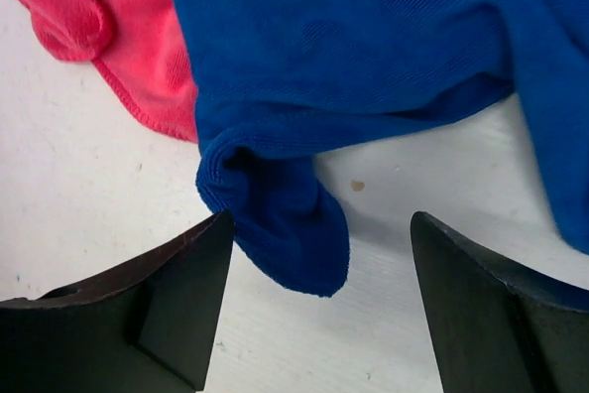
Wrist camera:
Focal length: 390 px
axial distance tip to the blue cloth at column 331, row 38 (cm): 6.6
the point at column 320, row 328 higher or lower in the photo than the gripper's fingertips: lower
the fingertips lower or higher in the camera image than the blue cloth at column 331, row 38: lower
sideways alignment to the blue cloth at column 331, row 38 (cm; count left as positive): -0.4
